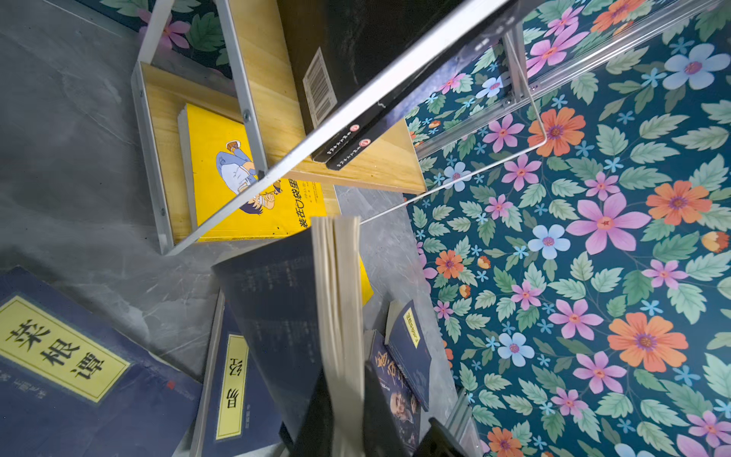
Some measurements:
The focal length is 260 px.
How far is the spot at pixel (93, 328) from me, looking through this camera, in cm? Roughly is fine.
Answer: Around 21 centimeters
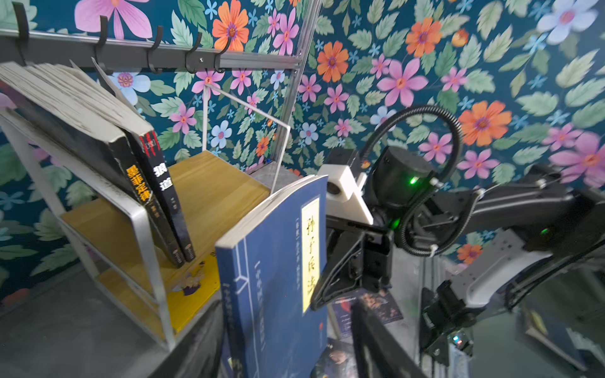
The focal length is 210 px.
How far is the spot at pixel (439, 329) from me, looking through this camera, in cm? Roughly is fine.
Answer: Around 53 centimeters
